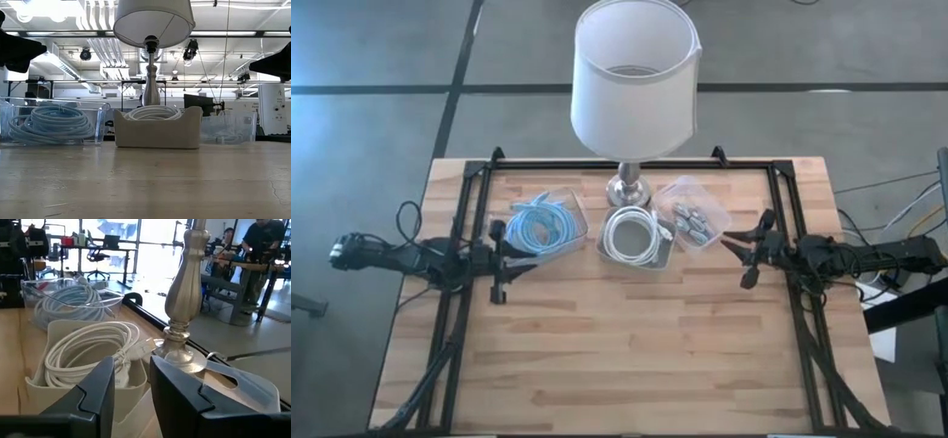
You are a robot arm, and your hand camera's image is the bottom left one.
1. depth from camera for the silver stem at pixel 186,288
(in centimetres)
36.4 cm
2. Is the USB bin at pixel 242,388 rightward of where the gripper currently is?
yes
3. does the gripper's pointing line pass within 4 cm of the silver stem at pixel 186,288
no
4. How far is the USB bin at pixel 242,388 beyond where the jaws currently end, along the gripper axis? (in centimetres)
15.9 cm
